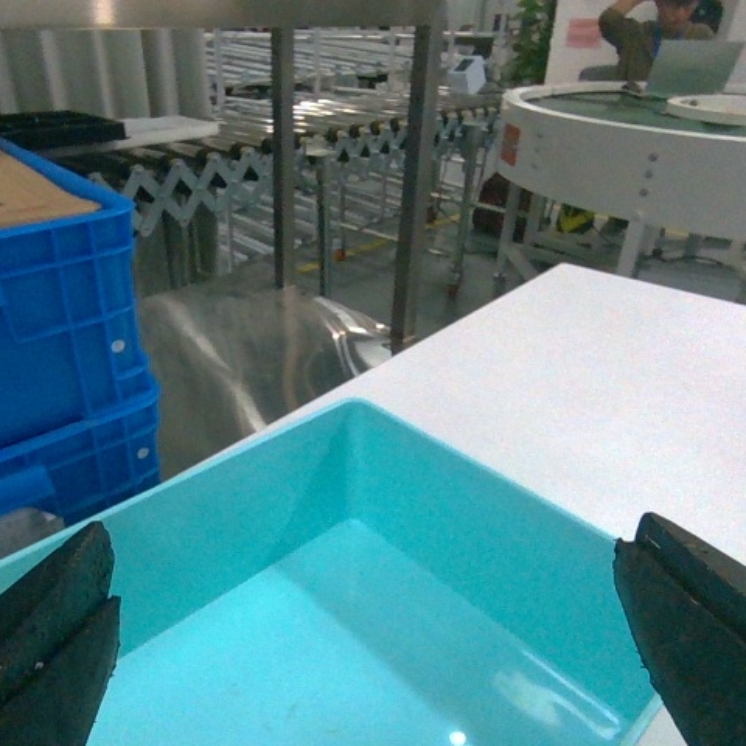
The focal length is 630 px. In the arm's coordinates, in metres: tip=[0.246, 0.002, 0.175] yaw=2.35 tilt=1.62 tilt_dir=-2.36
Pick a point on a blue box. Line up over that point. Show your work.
Blue box: pixel (429, 515)
Where the gripper would land: below the picture
Offset right in the picture: about 0.061 m
Offset up in the picture: about 0.239 m
Picture right, in the arm's axes = (cos(yaw), sin(yaw)) = (cos(2.35), sin(2.35)) = (-0.703, 0.711)
Picture up, in the arm's axes = (-sin(yaw), cos(yaw)) = (-0.711, -0.703)
Move = offset right * picture right + offset up * picture up = 0.061 * (-0.703, 0.711) + 0.239 * (-0.711, -0.703) = (-0.213, -0.125) m
New position = tip + move = (0.246, 0.002) + (-0.213, -0.125) = (0.033, -0.123) m
Distance to move = sqrt((-0.213)^2 + (-0.125)^2) = 0.247 m
Lined up to begin with (within 0.02 m)? 0.247 >= 0.02, so no
